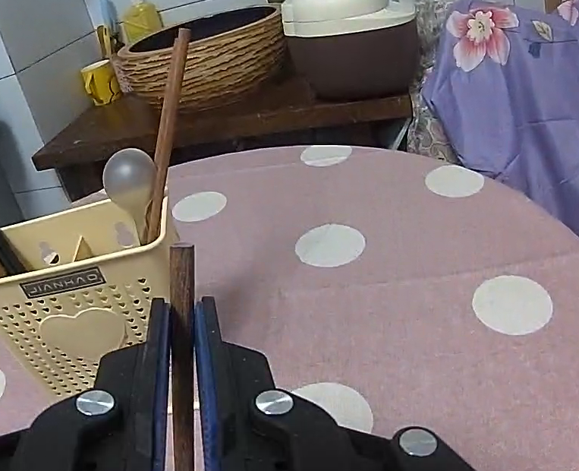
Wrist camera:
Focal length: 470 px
Input: Guess how far pixel (86, 81) is from the lens. Roughly is fine. Spell it out.
Output: One hundred seven centimetres
Input: Pixel (418, 45) is how far from the camera? Roughly is fine. Spell it out.
Output: Seventy-four centimetres
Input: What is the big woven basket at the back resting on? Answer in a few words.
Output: a dark wooden surface
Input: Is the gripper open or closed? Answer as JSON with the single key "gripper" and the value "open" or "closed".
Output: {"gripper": "closed"}
Input: Who is nearer to the camera, pixel (518, 98) or pixel (315, 99)?
Output: Pixel (518, 98)
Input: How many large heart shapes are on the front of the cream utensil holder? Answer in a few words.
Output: one
Input: Given pixel (341, 39) and the pale plastic spoon at (127, 177), return the one closer to the camera.
Output: The pale plastic spoon at (127, 177)
